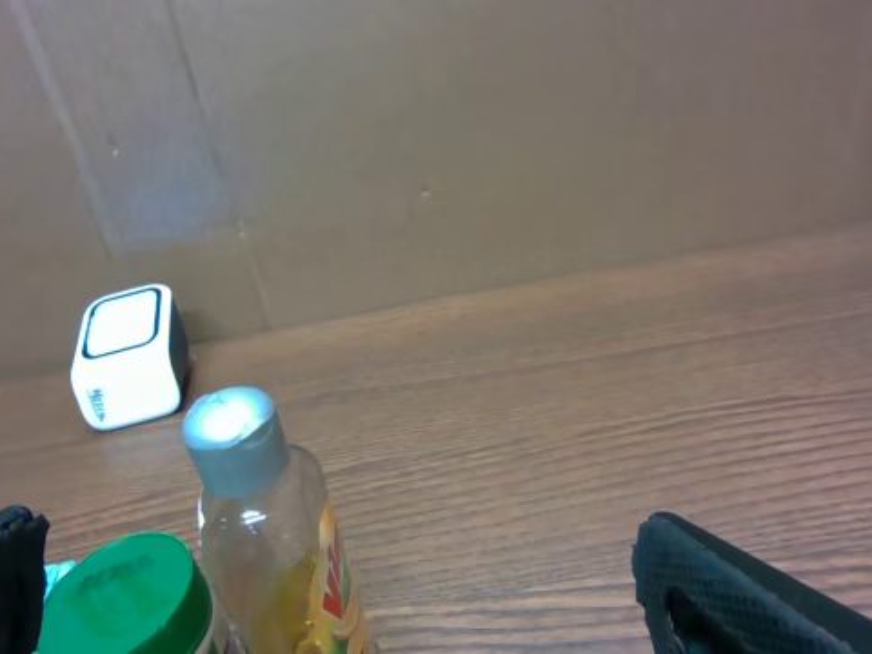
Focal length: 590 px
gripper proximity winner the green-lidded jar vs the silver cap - the silver cap
